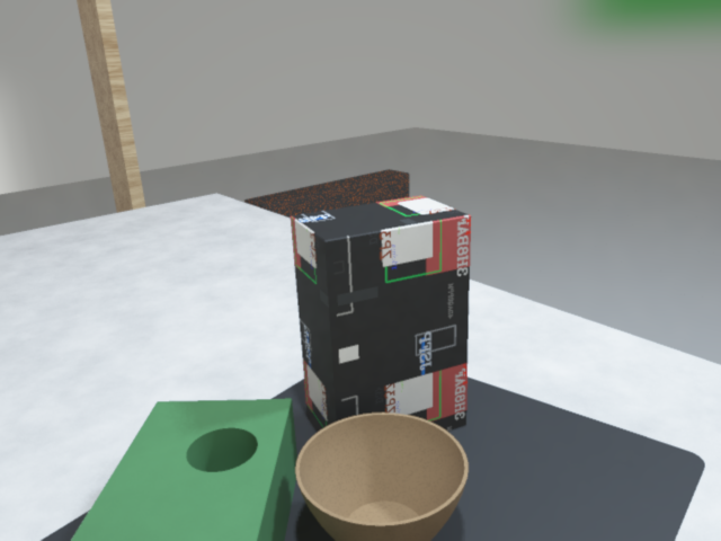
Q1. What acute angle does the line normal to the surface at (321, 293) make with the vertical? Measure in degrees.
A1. Approx. 90 degrees

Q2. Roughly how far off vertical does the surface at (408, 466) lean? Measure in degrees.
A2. Approx. 28 degrees

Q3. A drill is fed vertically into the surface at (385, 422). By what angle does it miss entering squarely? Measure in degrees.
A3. Approx. 78 degrees

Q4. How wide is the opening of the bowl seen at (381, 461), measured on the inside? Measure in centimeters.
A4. Approx. 9 cm

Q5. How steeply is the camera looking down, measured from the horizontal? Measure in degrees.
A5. Approx. 21 degrees

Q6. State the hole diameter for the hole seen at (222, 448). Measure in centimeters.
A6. Approx. 4 cm

